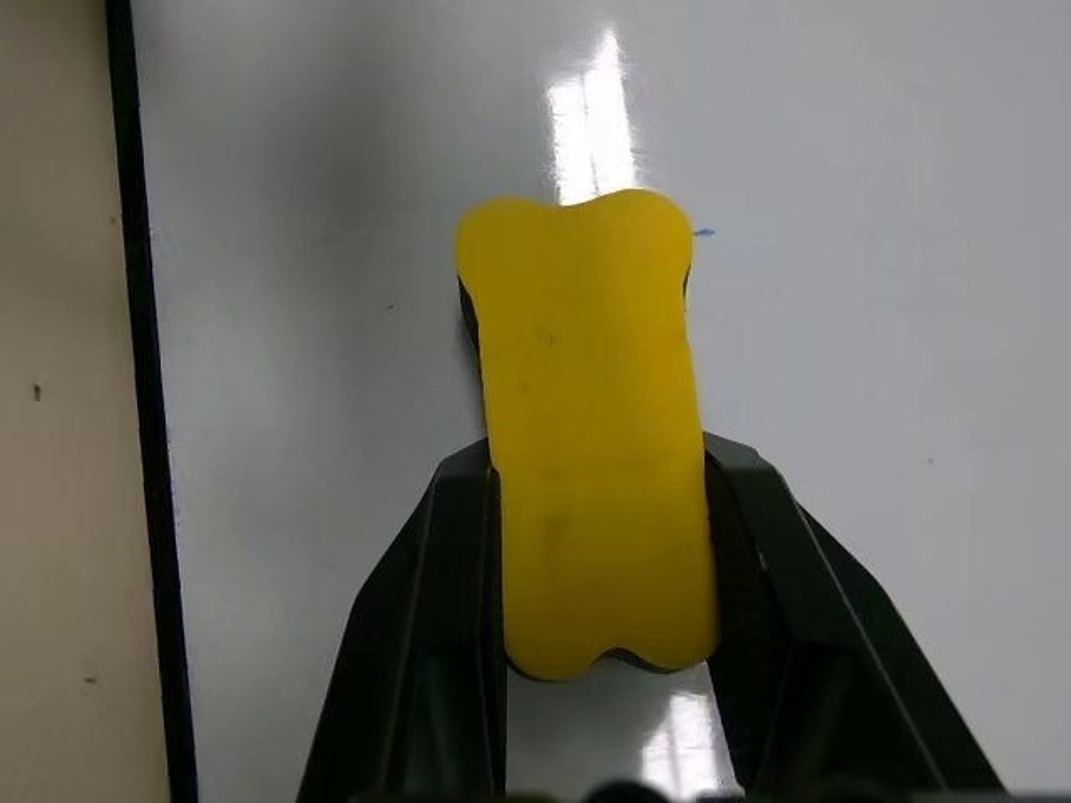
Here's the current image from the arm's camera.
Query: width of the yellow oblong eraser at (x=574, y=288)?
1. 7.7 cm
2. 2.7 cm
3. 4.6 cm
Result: 2
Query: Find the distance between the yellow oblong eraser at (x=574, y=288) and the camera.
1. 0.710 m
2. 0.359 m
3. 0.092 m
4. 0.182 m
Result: 3
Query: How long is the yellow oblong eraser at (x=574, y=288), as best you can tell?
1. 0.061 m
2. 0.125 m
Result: 1
